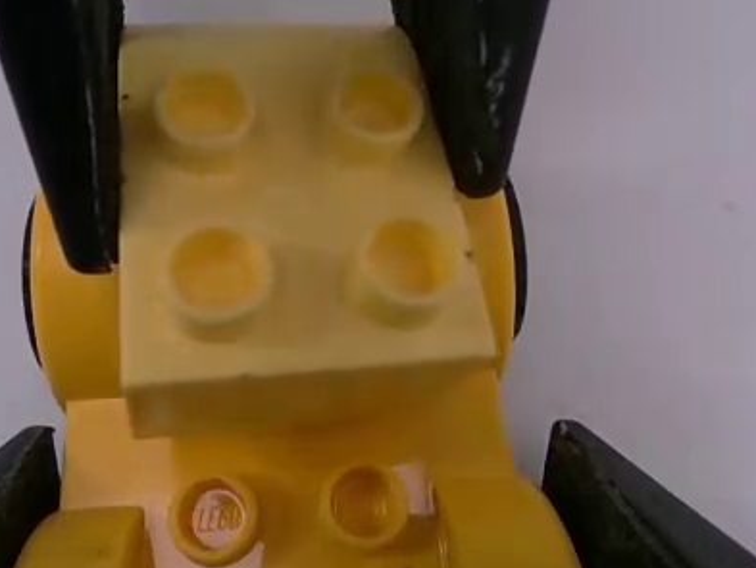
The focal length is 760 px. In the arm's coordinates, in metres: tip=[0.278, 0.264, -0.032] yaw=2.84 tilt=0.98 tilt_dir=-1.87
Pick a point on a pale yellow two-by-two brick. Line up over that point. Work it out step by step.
Pale yellow two-by-two brick: pixel (293, 185)
Where the gripper would land: (306, 468)
Offset right in the picture ≈ -0.001 m
Offset up in the picture ≈ 0.021 m
Picture right, in the arm's axes = (cos(yaw), sin(yaw)) = (cos(2.84), sin(2.84)) = (-0.955, 0.297)
Picture up, in the arm's axes = (-sin(yaw), cos(yaw)) = (-0.297, -0.955)
Move = offset right × picture right + offset up × picture up = -0.001 × (-0.955, 0.297) + 0.021 × (-0.297, -0.955) = (-0.005, -0.020) m
Goal = tip + move = (0.278, 0.264) + (-0.005, -0.020) = (0.273, 0.244) m
Distance to move = √((-0.005)² + (-0.020)²) = 0.021 m
Already lined up (within 0.02 m)? 0.021 ≥ 0.02, so no
